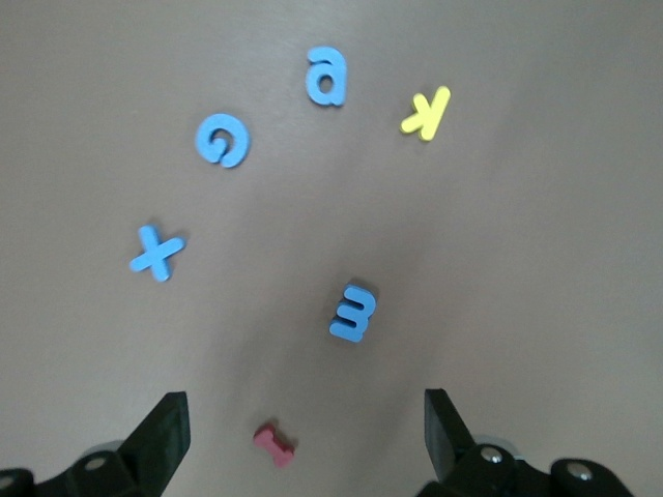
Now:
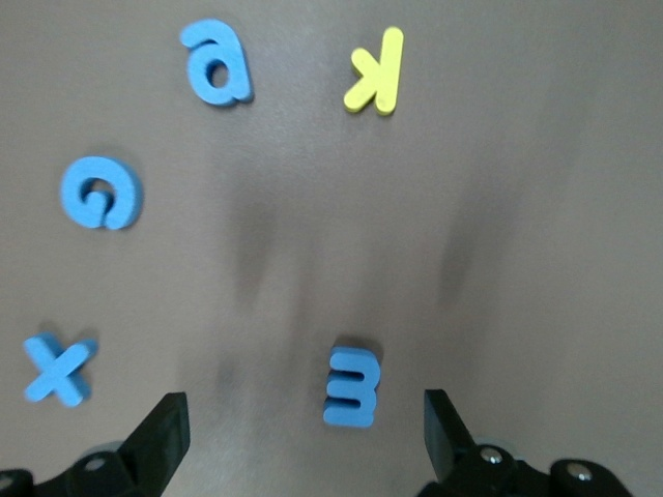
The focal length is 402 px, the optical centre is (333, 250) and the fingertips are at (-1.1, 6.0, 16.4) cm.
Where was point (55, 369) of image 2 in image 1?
[156, 251]
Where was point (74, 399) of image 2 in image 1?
[162, 276]
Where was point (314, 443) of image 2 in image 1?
[318, 347]
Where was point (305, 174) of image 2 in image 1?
[360, 164]
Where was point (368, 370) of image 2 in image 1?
[367, 304]
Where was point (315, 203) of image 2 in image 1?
[362, 185]
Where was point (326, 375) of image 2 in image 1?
[338, 301]
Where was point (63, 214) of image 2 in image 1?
[194, 148]
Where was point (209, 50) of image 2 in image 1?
[325, 67]
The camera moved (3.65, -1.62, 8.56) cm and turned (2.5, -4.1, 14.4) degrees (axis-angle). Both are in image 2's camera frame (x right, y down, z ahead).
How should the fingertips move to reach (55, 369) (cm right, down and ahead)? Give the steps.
In image 1: (156, 251)
Lens distortion: small
With the camera's turn undone = (156, 251) rotated by (-2.5, 4.1, -14.4) degrees = (196, 308)
Parallax in x = 196 - 55 = 141 px
Pixels from centre = 196 - 333 = -137 px
Depth = (focal length * move right - pixels from centre * move ahead) / parallax = (402 * 3.65 - (-137) * 8.56) / 141 = (1467.3 - (-1172.72)) / 141 = 2640.02 / 141 = 18.7 cm
Right of the camera: about -13.1 cm
Down from the camera: about 5.6 cm
Offset = (right, down, depth) - fingertips = (-13.1, 5.6, 18.7) - (-1.1, 6.0, 16.4) = (-12.0, -0.4, 2.3) cm
Is that point where the fingertips would close? no
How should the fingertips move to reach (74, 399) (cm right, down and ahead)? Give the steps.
In image 1: (162, 276)
Lens distortion: small
With the camera's turn undone = (162, 276) rotated by (-2.5, 4.1, -14.4) degrees = (207, 330)
Parallax in x = 207 - 74 = 133 px
Pixels from centre = 207 - 333 = -126 px
Depth = (focal length * move right - pixels from centre * move ahead) / parallax = (402 * 3.65 - (-126) * 8.56) / 133 = (1467.3 - (-1078.56)) / 133 = 2545.86 / 133 = 19.1 cm
Right of the camera: about -12.5 cm
Down from the camera: about 7.2 cm
Offset = (right, down, depth) - fingertips = (-12.5, 7.2, 19.1) - (-1.1, 6.0, 16.4) = (-11.4, 1.2, 2.7) cm
Is that point where the fingertips would close? no
